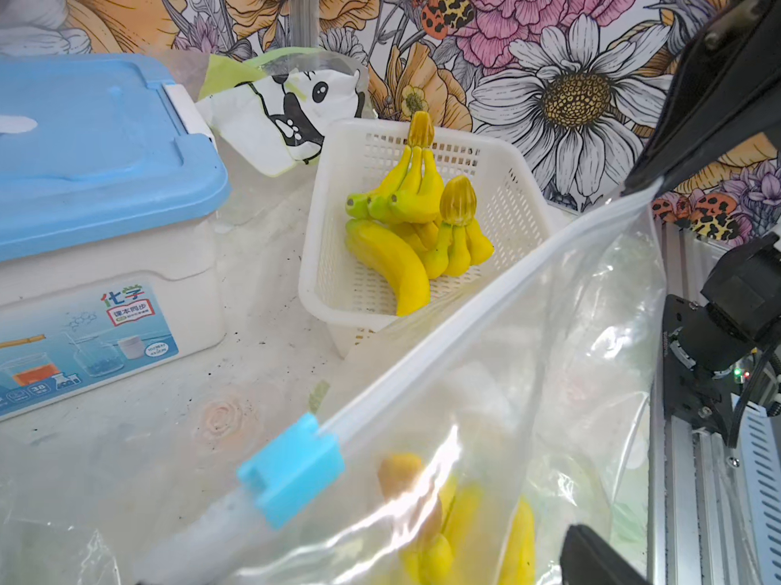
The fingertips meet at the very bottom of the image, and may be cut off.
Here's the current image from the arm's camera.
### side-to-side offset of the banana located at (x=374, y=242) from fingertips
Report lengths in centimetres.
left 2.4

### side-to-side offset of the white basket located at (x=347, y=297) from fingertips
Report lengths in centimetres.
left 5.7

### Quick check: fingertips to the white basket, along the approach axis, how far, in centimetres? Just the number.
37.3

